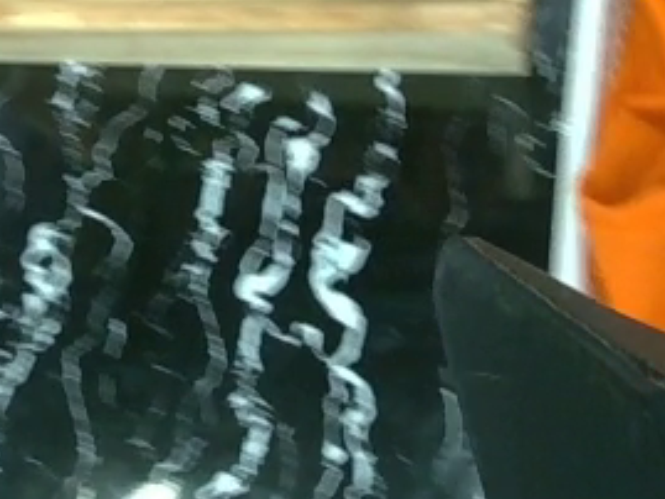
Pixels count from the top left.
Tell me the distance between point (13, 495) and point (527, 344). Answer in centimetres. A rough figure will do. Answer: 46 centimeters.
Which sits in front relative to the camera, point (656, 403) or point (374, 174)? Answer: Point (656, 403).
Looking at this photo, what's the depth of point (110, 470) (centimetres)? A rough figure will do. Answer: 51 centimeters.
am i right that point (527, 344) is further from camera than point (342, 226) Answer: No.
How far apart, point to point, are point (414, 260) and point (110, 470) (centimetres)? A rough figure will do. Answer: 19 centimeters.
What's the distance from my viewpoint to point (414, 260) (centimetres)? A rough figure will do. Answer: 50 centimeters.
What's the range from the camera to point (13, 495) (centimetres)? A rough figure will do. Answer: 52 centimeters.
